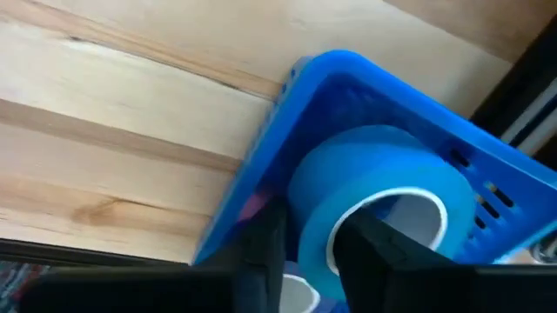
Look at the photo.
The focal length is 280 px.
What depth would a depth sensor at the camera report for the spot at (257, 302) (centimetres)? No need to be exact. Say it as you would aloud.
five centimetres

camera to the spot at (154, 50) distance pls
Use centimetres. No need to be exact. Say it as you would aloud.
eleven centimetres

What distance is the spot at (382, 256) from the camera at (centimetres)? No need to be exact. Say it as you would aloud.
six centimetres

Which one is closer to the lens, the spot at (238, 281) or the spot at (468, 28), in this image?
the spot at (238, 281)

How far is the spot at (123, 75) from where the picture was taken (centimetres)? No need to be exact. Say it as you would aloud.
twelve centimetres

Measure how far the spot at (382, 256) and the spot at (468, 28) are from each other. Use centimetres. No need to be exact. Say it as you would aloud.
eleven centimetres

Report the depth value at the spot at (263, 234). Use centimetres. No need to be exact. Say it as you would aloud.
seven centimetres

